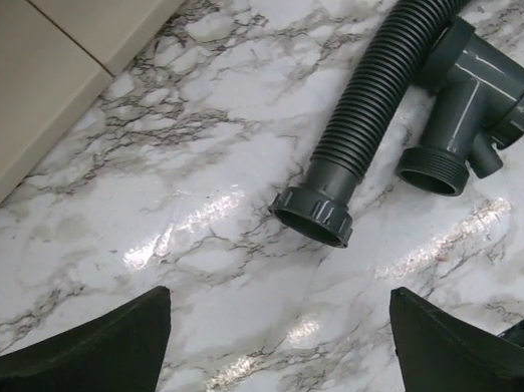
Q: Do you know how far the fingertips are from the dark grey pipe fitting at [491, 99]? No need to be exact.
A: It's 10 in.
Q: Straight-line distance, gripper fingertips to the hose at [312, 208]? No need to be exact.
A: Approximately 6 in.
